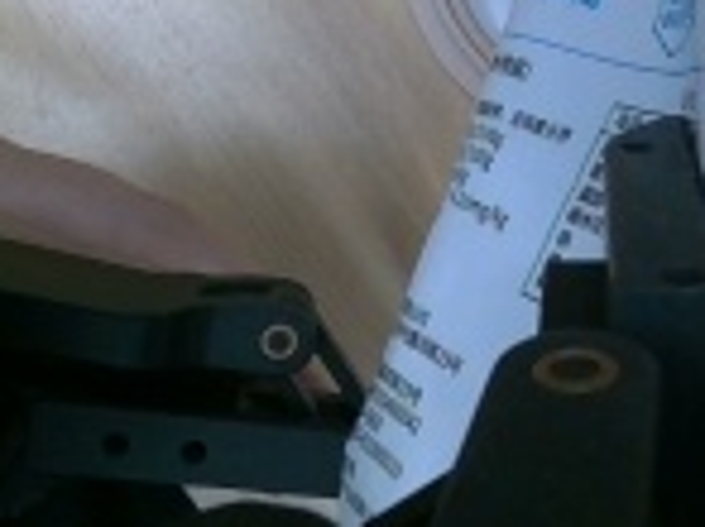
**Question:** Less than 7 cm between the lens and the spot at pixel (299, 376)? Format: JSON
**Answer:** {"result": false}

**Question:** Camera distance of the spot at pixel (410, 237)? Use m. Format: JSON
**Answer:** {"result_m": 0.278}

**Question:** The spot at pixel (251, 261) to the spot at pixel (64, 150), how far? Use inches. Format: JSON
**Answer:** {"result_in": 2.2}

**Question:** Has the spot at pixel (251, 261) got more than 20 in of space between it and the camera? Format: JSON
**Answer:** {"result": false}

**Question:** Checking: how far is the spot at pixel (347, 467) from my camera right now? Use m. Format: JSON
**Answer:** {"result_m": 0.142}

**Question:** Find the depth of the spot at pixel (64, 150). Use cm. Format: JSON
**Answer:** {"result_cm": 29.4}

